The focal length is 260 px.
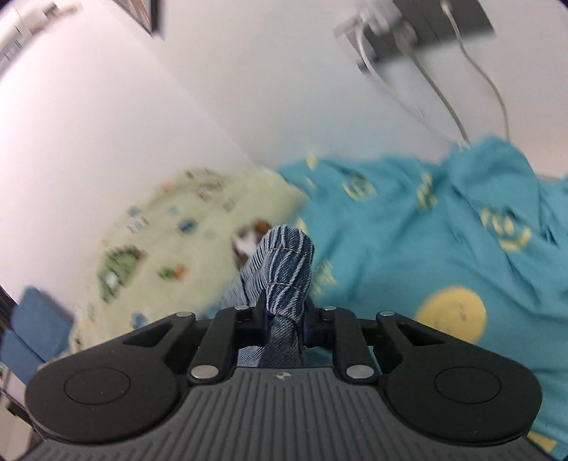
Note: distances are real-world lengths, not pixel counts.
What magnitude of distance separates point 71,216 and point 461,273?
136.6 centimetres

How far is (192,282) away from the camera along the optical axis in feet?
1.701

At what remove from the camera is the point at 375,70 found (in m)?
0.340

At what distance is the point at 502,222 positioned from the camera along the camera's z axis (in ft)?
0.593

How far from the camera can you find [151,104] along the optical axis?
988 mm

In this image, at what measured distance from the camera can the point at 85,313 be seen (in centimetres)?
62.0

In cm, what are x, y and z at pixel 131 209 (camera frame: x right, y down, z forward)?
(-64.0, -9.4, 96.3)

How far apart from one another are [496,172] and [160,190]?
1.047 m

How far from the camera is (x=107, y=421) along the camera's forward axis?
0.108ft

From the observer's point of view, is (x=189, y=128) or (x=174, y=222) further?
(x=189, y=128)

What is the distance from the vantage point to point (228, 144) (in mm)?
1167

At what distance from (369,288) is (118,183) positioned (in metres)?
1.146

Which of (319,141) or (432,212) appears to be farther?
(319,141)

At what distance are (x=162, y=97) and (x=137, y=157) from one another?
0.297 metres

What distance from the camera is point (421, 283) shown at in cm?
22.8

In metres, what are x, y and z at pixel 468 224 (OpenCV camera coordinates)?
(0.183, -0.007, 0.219)
